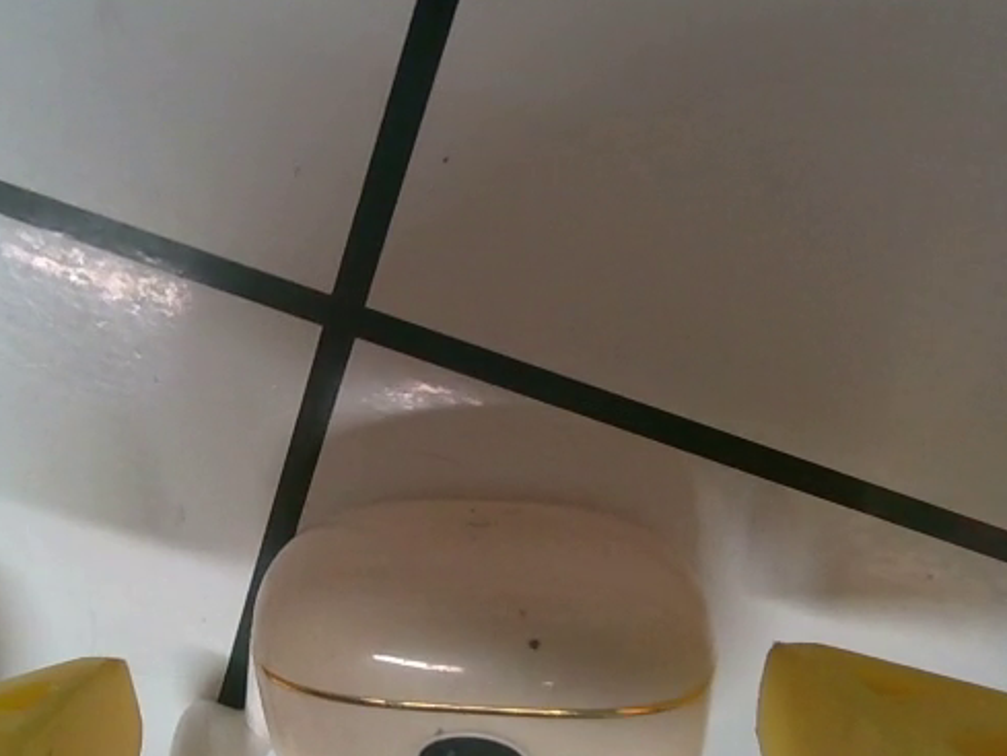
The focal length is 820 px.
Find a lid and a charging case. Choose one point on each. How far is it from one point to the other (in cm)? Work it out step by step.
Lid: at (524, 606), depth ≈ 8.9 cm
Charging case: at (482, 672), depth ≈ 8.8 cm
Gap in the image plane ≈ 0.8 cm
Depth gap = 8.9 − 8.8 = 0.1 cm
Straight-line distance = √(gap in the image plane² + depth gap²) = √(0.8² + 0.1²) = 0.8 cm
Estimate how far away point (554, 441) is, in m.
0.097
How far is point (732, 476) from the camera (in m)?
0.096
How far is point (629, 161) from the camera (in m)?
0.082
